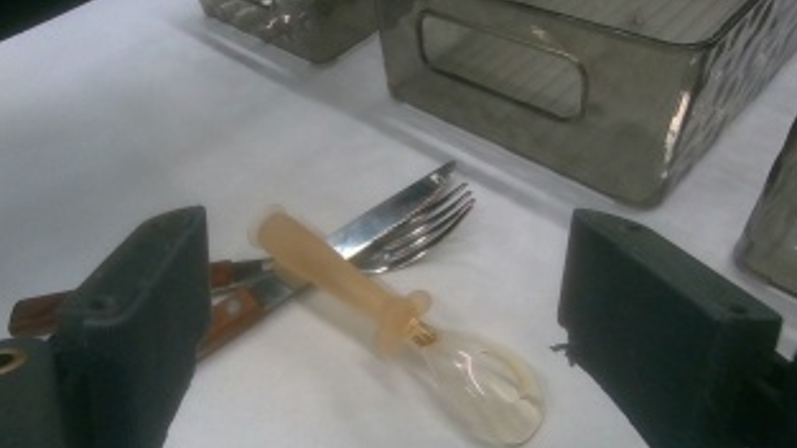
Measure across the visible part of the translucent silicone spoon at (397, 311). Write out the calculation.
Physical span ≈ 12.3 cm
Endpoints: (283, 212), (533, 429)
Span in pixels = √((533 - 283)² + (429 - 212)²) = 331 px
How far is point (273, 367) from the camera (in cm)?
20.7
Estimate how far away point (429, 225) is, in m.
0.235
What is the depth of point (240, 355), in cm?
21.3
